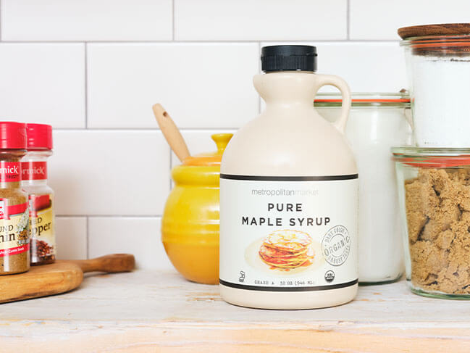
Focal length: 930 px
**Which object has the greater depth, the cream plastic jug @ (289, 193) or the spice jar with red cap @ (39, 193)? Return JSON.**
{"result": "spice jar with red cap"}

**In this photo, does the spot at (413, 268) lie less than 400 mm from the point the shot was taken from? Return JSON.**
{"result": false}

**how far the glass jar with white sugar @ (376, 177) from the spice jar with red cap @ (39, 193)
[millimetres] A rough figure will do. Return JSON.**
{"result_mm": 307}

